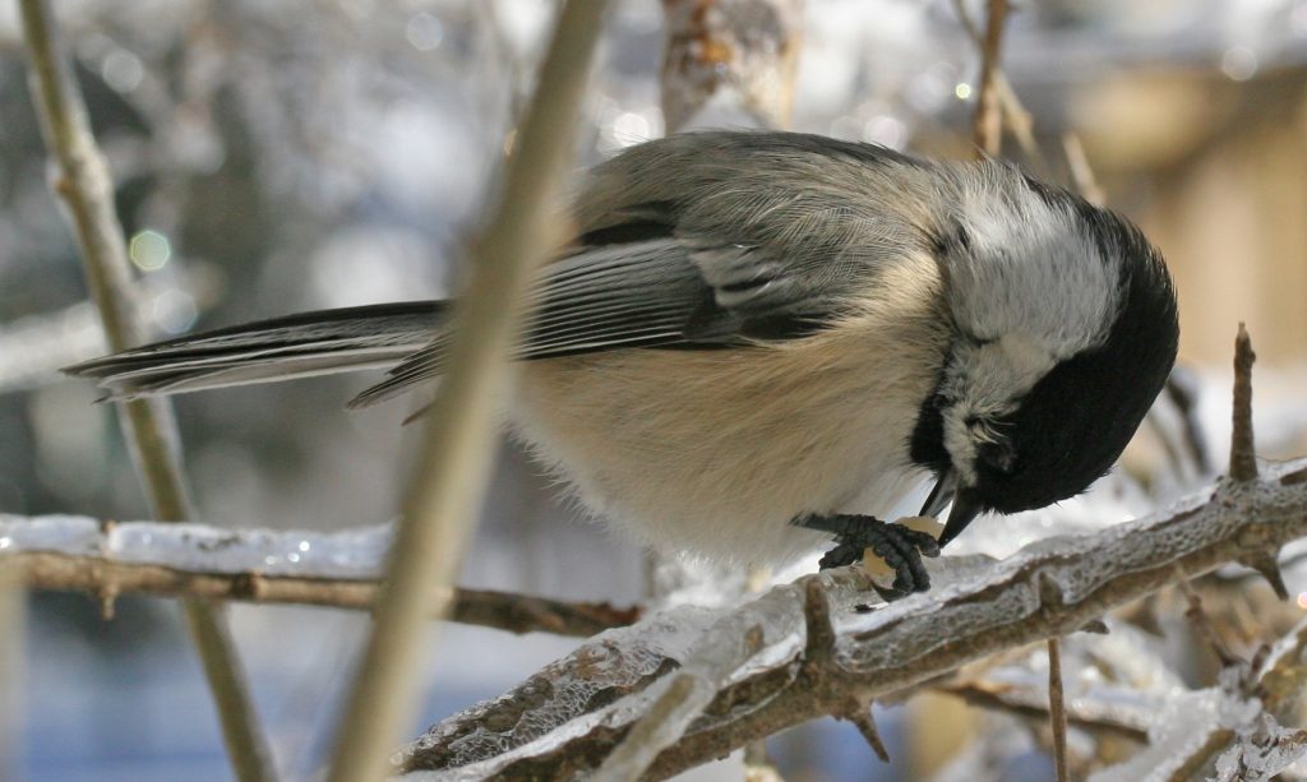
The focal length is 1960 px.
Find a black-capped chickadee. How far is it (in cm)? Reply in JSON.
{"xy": [783, 343], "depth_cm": 21.5}
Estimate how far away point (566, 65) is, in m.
0.121
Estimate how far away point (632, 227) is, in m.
0.228
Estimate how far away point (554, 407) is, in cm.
22.7
